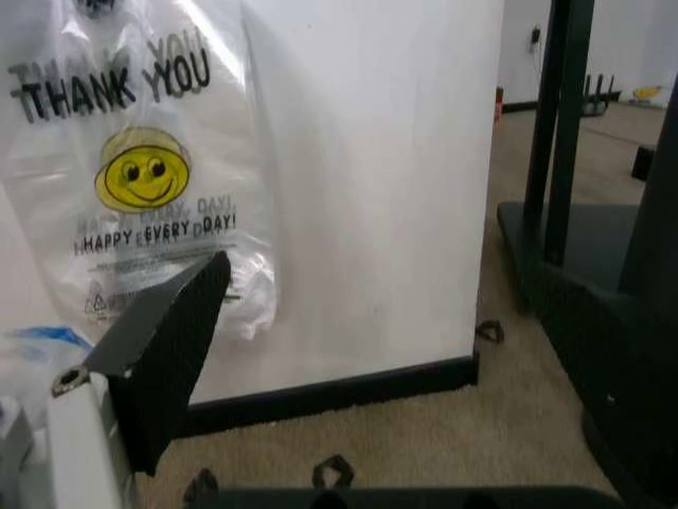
Prompt: Please tell me the depth of point [640, 21] as seen from the camera. Tell me briefly.
Response: The camera sees point [640, 21] at a depth of 2.34 meters.

Prompt: Tell me how far into the scene point [134, 265] sits, measured from the camera. Tell me briefly.
Response: The z-distance from the camera to point [134, 265] is 0.46 meters.

Prompt: How far is point [47, 132] from me, looking through this camera? Tell me briefly.
Response: The picture puts point [47, 132] at a depth of 0.41 meters.

Prompt: Between point [47, 132] and point [640, 21], how far is it? Tell me briefly.
Response: The estimated distance from point [47, 132] to point [640, 21] is 3.29 meters.

Prompt: Tell me the distance between the camera and point [638, 113]. Answer in a sentence.
Response: The estimated depth of point [638, 113] from the camera is 2.27 meters.

